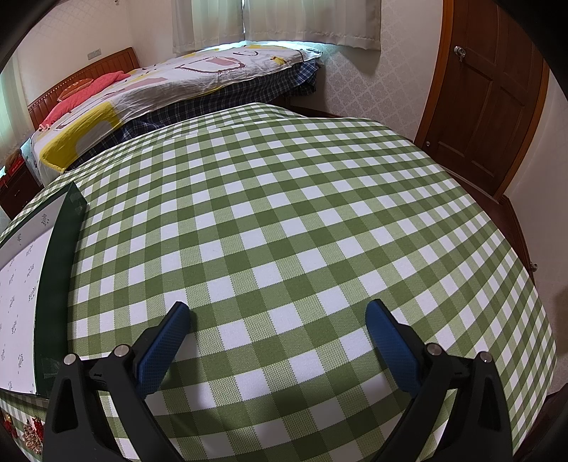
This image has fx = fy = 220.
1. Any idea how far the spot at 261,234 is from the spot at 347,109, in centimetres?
The distance is about 146.2cm.
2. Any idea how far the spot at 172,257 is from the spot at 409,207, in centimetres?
The distance is about 19.2cm.
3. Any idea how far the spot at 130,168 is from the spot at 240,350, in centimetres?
The distance is about 22.5cm.
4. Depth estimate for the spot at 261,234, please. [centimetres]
Looks like 14.6cm.
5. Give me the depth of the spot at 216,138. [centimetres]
I'd estimate 22.4cm.
